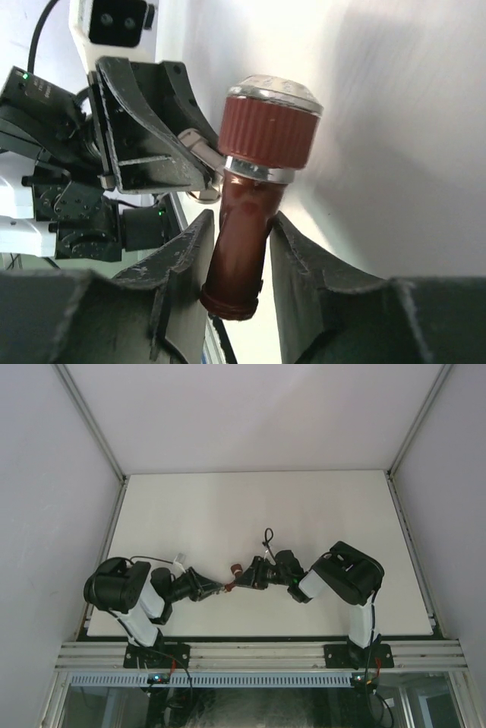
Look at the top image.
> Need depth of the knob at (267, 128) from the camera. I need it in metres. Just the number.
0.100
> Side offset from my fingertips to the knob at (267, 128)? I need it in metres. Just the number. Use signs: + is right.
+0.009
